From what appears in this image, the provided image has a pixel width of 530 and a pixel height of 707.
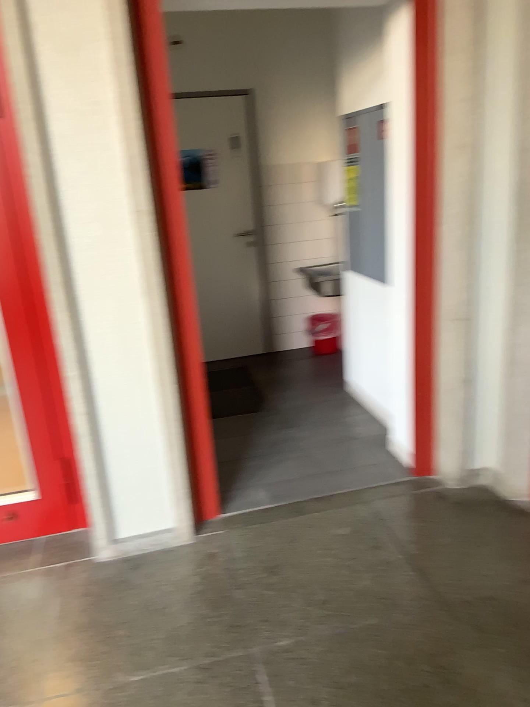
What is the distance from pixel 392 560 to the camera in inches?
89.4

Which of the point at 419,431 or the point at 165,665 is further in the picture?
the point at 419,431

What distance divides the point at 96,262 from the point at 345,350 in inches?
92.3

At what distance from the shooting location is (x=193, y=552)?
7.92ft

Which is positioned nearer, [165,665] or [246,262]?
[165,665]

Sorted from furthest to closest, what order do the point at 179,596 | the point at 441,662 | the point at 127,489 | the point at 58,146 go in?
the point at 127,489
the point at 179,596
the point at 58,146
the point at 441,662

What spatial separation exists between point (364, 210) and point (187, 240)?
149 cm

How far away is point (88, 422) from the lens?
2287 millimetres

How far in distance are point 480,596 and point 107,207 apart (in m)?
1.91

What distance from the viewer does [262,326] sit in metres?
4.91

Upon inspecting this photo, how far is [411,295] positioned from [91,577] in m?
1.80

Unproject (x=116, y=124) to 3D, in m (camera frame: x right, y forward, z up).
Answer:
(-0.52, 2.02, 0.78)

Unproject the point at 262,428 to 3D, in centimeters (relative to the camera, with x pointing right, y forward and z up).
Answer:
(-2, 352, -46)

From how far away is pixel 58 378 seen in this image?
8.02 feet

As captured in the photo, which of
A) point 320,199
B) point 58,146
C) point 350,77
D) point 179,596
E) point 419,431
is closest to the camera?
point 58,146

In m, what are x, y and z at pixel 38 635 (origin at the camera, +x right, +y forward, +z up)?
(-0.79, 2.04, -0.99)

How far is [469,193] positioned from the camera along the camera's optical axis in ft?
7.78

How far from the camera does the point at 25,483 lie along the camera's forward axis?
2.54m

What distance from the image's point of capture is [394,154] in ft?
8.95

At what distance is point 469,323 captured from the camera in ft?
8.34

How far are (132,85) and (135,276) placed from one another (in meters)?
0.65

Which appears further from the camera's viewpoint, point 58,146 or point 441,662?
point 58,146

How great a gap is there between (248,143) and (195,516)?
118 inches
